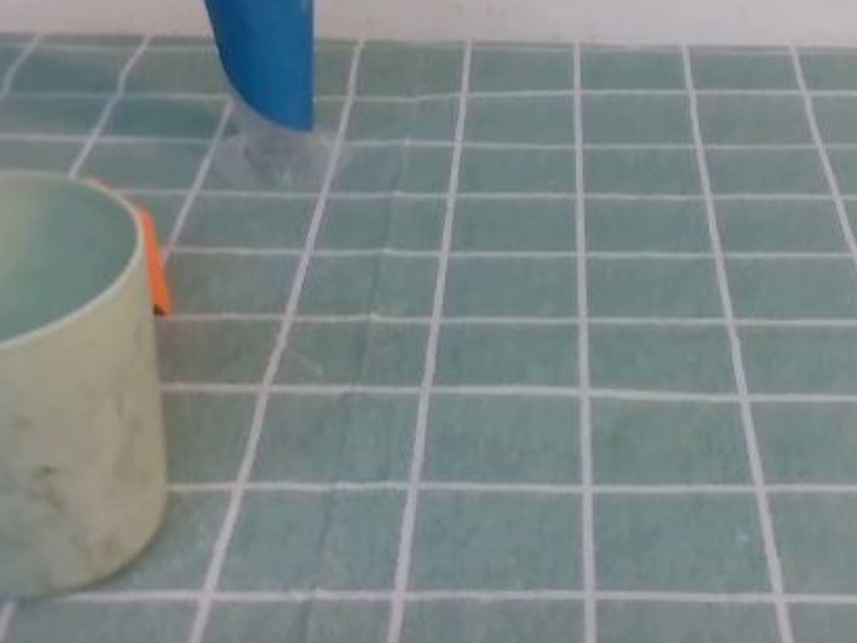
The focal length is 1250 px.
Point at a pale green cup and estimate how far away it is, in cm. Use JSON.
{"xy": [26, 377], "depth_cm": 26.5}
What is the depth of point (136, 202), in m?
0.470
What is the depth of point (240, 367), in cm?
39.2
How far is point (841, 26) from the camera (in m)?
0.572
